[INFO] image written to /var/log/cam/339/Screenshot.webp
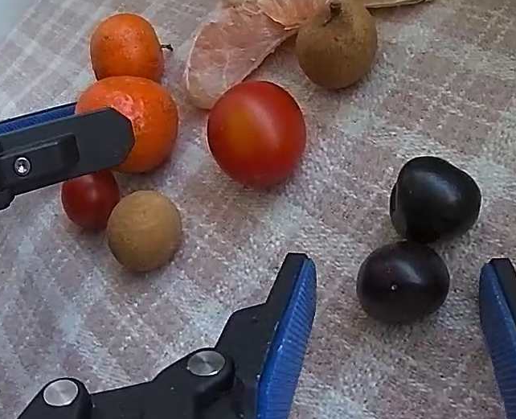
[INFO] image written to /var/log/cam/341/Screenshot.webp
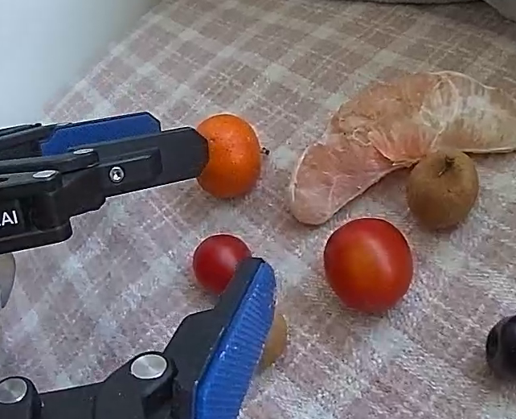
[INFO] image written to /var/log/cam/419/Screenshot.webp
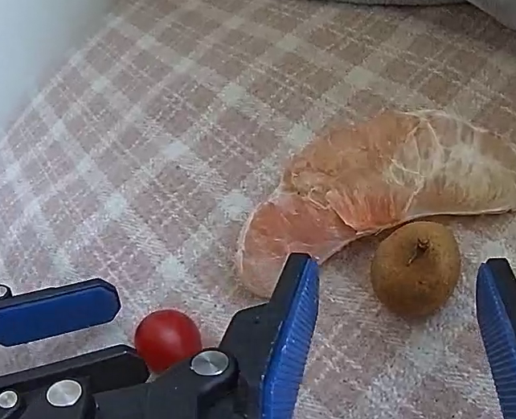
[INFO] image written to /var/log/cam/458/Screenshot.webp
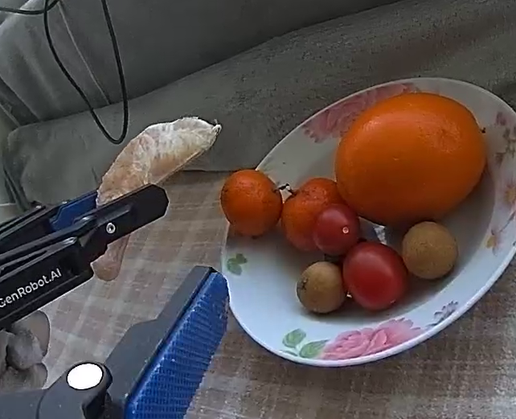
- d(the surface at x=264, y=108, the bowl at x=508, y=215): 0.186 m
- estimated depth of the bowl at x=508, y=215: 0.197 m
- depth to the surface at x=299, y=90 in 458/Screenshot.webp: 0.317 m
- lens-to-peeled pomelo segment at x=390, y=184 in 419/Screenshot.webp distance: 0.156 m
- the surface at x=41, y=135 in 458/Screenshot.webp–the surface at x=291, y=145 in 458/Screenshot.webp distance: 0.362 m
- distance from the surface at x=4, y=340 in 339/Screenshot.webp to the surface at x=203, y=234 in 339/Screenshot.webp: 0.111 m
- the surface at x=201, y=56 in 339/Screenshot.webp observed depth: 0.186 m
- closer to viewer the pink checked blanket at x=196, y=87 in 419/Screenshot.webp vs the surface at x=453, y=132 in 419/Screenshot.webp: the surface at x=453, y=132 in 419/Screenshot.webp
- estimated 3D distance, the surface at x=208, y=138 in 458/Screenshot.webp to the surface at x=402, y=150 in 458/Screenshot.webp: 0.108 m
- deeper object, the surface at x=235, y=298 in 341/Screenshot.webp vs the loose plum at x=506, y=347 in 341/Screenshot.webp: the loose plum at x=506, y=347 in 341/Screenshot.webp
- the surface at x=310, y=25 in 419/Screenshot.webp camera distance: 0.238 m
